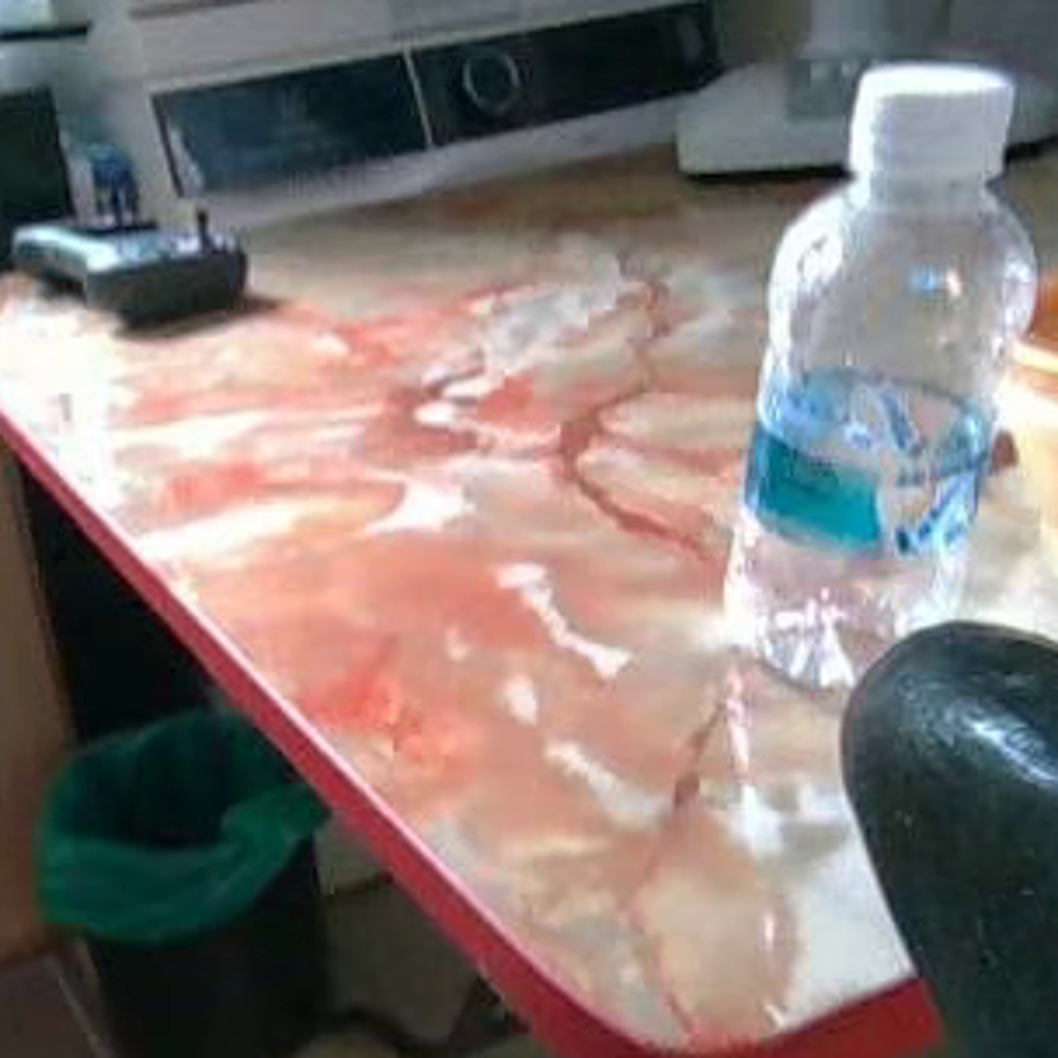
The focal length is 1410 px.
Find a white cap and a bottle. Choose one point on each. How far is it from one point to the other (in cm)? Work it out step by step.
White cap: at (924, 120), depth ~ 27.2 cm
Bottle: at (903, 294), depth ~ 28.2 cm
Gap in the image plane ~ 3.1 cm
Depth gap = 28.2 - 27.2 = 1.0 cm
Straight-line distance = sqrt(gap in the image plane**2 + depth gap**2) = sqrt(3.1**2 + 1.0**2) = 3.3 cm
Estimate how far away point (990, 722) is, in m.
0.085
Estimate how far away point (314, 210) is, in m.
1.076
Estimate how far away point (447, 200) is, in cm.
99.1
